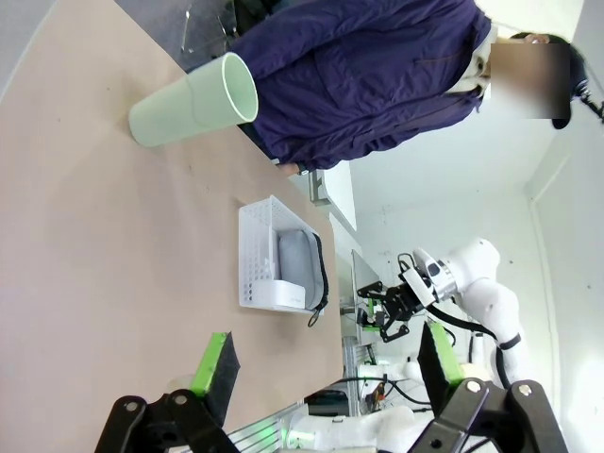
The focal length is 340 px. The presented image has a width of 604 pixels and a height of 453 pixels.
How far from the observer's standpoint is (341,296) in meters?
2.08

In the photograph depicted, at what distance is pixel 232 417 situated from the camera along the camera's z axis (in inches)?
20.35

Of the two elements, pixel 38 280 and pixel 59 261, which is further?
pixel 59 261

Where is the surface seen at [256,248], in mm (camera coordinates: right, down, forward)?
(-97, 9, 620)

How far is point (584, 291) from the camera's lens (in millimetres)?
2183

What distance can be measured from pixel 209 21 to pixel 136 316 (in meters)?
2.85

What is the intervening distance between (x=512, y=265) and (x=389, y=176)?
5.310 feet

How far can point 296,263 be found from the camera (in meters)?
0.78

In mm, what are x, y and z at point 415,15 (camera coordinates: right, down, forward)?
(208, -443, 538)

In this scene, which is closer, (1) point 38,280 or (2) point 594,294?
(1) point 38,280

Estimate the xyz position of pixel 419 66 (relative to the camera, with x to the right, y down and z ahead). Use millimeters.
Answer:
(232, -371, 624)

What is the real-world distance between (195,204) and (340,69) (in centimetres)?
40.7

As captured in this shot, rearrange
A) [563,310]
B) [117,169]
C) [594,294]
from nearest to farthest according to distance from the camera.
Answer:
[117,169]
[594,294]
[563,310]

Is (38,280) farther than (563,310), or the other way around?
(563,310)

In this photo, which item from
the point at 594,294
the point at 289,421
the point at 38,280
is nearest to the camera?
the point at 38,280

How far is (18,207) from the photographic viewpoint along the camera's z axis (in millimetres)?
237

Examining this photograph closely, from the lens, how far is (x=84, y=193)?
0.32 meters

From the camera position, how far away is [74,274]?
296 millimetres

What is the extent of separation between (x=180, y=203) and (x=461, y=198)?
11.890 ft

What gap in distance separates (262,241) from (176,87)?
1.064 feet

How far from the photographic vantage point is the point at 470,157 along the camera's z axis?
295.6 centimetres

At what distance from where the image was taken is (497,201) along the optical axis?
133.01 inches

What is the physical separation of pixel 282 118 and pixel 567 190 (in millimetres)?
2917
